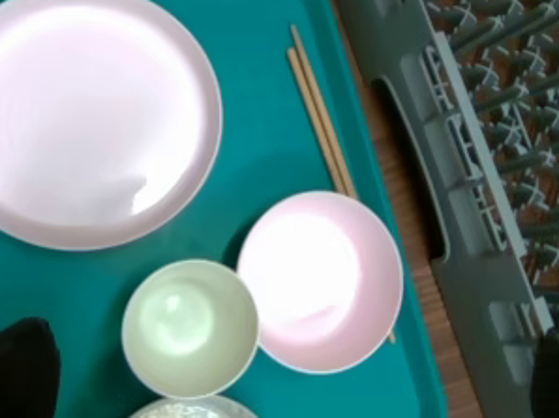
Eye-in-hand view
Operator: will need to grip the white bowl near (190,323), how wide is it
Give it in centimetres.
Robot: 7.6 centimetres
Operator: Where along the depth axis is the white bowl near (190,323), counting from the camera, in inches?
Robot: 13.8 inches
